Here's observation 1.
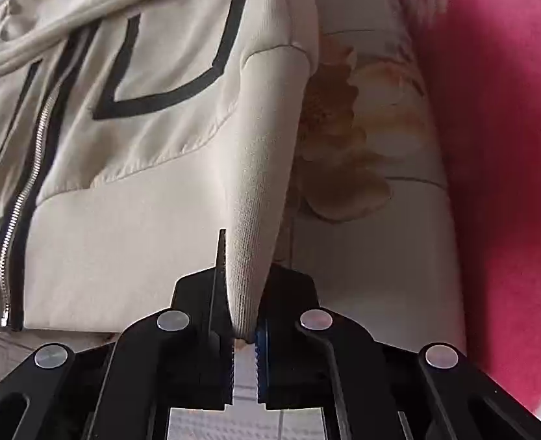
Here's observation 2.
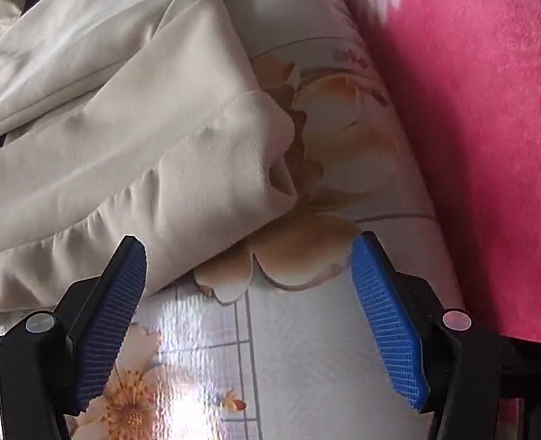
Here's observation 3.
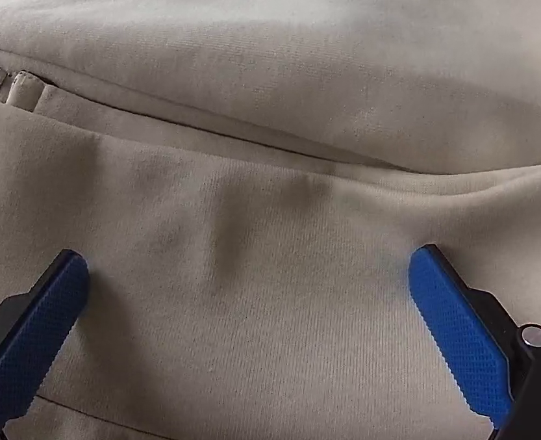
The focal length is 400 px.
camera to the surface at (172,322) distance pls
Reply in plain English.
The surface at (172,322) sits 103 mm from the camera.
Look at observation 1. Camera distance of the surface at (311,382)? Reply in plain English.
The camera is separated from the surface at (311,382) by 77 mm.
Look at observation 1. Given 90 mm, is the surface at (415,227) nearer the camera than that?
No
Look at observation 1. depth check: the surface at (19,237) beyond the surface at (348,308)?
Yes
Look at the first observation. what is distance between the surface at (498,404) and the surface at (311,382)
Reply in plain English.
The distance of the surface at (498,404) from the surface at (311,382) is about 38 mm.
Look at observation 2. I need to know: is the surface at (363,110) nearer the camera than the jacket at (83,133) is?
Yes
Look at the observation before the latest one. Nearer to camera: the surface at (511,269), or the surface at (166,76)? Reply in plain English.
For the surface at (511,269) versus the surface at (166,76), closer to the camera is the surface at (511,269).
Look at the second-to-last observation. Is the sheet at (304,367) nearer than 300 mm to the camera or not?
Yes
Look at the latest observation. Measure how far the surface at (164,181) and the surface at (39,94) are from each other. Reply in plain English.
The segment joining the surface at (164,181) and the surface at (39,94) has a length of 60 mm.
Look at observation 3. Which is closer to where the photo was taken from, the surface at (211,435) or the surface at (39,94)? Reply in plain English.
Looking at the surface at (211,435) and the surface at (39,94), what sits nearer the lens is the surface at (211,435).
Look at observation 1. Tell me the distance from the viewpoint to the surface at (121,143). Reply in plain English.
The surface at (121,143) lies at roughly 239 mm from the camera.
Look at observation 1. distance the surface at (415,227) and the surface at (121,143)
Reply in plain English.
A string stretched from the surface at (415,227) to the surface at (121,143) would measure 182 mm.
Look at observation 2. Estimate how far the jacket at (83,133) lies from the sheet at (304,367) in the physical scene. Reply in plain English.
A straight line from the sheet at (304,367) to the jacket at (83,133) would be 167 mm long.
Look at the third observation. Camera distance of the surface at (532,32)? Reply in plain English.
Along the camera's viewing axis, the surface at (532,32) is 115 mm out.
